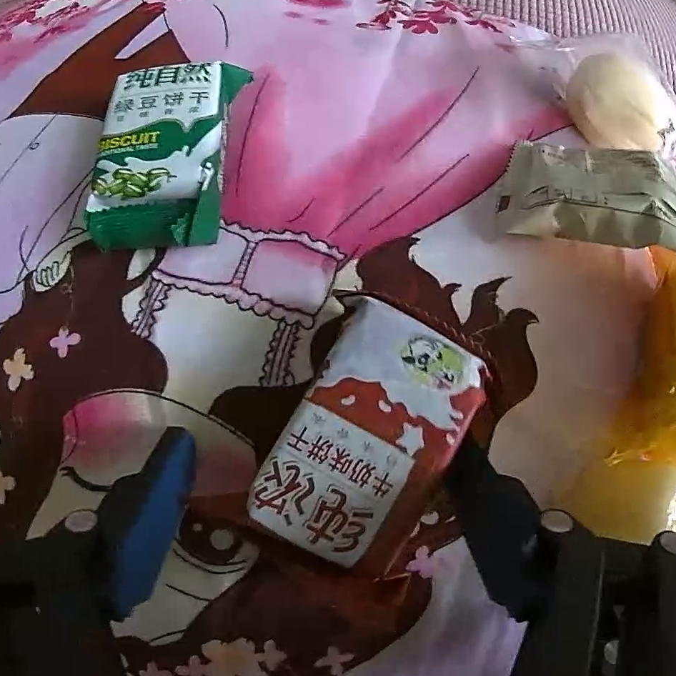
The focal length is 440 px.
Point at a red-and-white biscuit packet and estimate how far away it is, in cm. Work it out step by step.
Position in the image: (374, 438)
Endpoints: (300, 403), (440, 480)
Span in the image = √((440 − 300)² + (480 − 403)²) = 160 px
True span ≈ 3.9 cm
Distance from the camera = focal length × true span ÷ span in the image = 440 × 3.9 ÷ 160 = 10.7 cm
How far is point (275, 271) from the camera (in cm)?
14.0
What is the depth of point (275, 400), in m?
0.125
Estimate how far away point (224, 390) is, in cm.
12.5
